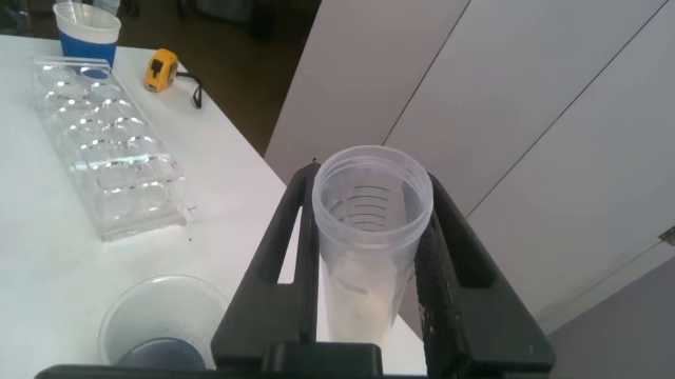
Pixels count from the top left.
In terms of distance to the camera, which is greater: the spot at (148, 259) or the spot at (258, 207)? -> the spot at (258, 207)
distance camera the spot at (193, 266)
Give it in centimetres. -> approx. 36 cm
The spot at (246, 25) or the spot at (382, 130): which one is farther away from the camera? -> the spot at (246, 25)
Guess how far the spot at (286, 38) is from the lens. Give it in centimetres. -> approx. 342 cm
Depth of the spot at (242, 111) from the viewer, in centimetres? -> approx. 211 cm
